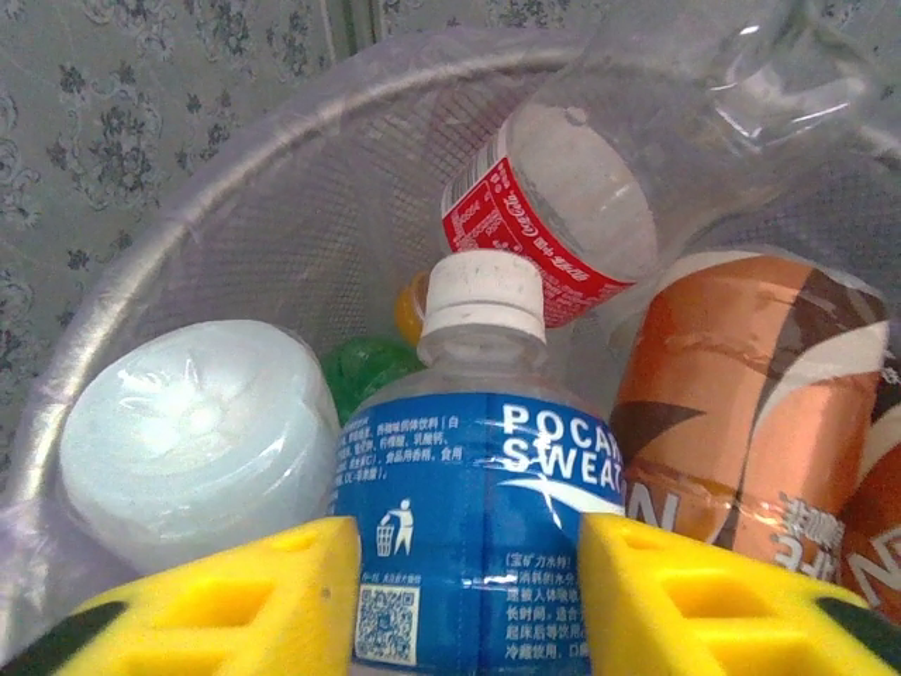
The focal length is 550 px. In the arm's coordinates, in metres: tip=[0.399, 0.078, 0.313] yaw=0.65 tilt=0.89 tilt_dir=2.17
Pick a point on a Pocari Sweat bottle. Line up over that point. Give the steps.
Pocari Sweat bottle: at (479, 480)
Spot straight below the gripper: (465, 546)
Error right in the image ≈ 0.002 m
Error up in the image ≈ 0.009 m
Image right, in the arm's axes = (cos(yaw), sin(yaw)) = (cos(0.65), sin(0.65)) = (0.796, 0.605)
Image up, in the arm's axes = (-sin(yaw), cos(yaw)) = (-0.605, 0.796)
Move = error right × image right + error up × image up = 0.002 × (0.796, 0.605) + 0.009 × (-0.605, 0.796) = (-0.004, 0.008) m
Target = tip + move = (0.399, 0.078) + (-0.004, 0.008) = (0.395, 0.086) m
Distance to move = √((-0.004)² + 0.008²) = 0.009 m
Lined up before the move (within 0.02 m)? 0.009 < 0.02, so yes
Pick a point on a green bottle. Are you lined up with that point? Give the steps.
Green bottle: at (363, 372)
Spot straight below the gripper: (465, 546)
Error right in the image ≈ -0.031 m
Error up in the image ≈ 0.068 m
Image right, in the arm's axes = (cos(yaw), sin(yaw)) = (cos(0.65), sin(0.65)) = (0.796, 0.605)
Image up, in the arm's axes = (-sin(yaw), cos(yaw)) = (-0.605, 0.796)
Move = error right × image right + error up × image up = -0.031 × (0.796, 0.605) + 0.068 × (-0.605, 0.796) = (-0.066, 0.035) m
Target = tip + move = (0.399, 0.078) + (-0.066, 0.035) = (0.333, 0.113) m
Distance to move = √((-0.066)² + 0.035²) = 0.075 m
Lined up (within 0.02 m)? 0.075 ≥ 0.02, so no
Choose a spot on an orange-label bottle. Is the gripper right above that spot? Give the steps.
Orange-label bottle: at (746, 396)
Spot straight below the gripper: (465, 546)
Error right in the image ≈ 0.065 m
Error up in the image ≈ 0.032 m
Image right, in the arm's axes = (cos(yaw), sin(yaw)) = (cos(0.65), sin(0.65)) = (0.796, 0.605)
Image up, in the arm's axes = (-sin(yaw), cos(yaw)) = (-0.605, 0.796)
Move = error right × image right + error up × image up = 0.065 × (0.796, 0.605) + 0.032 × (-0.605, 0.796) = (0.032, 0.065) m
Target = tip + move = (0.399, 0.078) + (0.032, 0.065) = (0.431, 0.143) m
Distance to move = √(0.032² + 0.065²) = 0.072 m
Lined up (within 0.02 m)? 0.072 ≥ 0.02, so no
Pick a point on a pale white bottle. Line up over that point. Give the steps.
Pale white bottle: at (199, 438)
Spot straight below the gripper: (465, 546)
Error right in the image ≈ -0.051 m
Error up in the image ≈ 0.020 m
Image right, in the arm's axes = (cos(yaw), sin(yaw)) = (cos(0.65), sin(0.65)) = (0.796, 0.605)
Image up, in the arm's axes = (-sin(yaw), cos(yaw)) = (-0.605, 0.796)
Move = error right × image right + error up × image up = -0.051 × (0.796, 0.605) + 0.020 × (-0.605, 0.796) = (-0.053, -0.015) m
Target = tip + move = (0.399, 0.078) + (-0.053, -0.015) = (0.346, 0.063) m
Distance to move = √((-0.053)² + (-0.015)²) = 0.055 m
Lined up before the move (within 0.02 m)? 0.055 ≥ 0.02, so no
